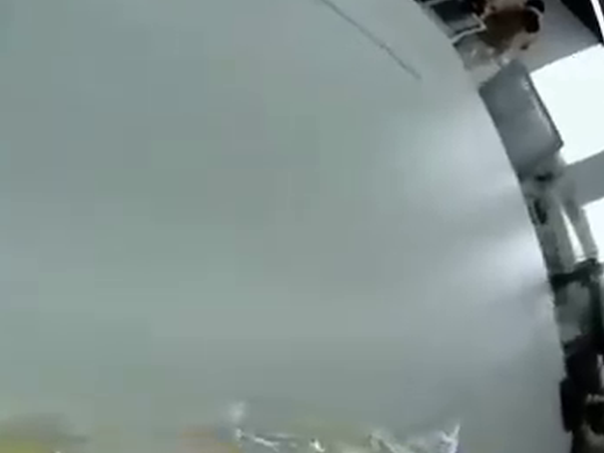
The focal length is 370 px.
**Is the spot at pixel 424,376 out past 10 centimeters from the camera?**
yes

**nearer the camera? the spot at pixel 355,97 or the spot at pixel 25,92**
spot at pixel 25,92

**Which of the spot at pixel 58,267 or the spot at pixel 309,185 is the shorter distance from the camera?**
spot at pixel 58,267

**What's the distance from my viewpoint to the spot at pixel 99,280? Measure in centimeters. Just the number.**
10.9

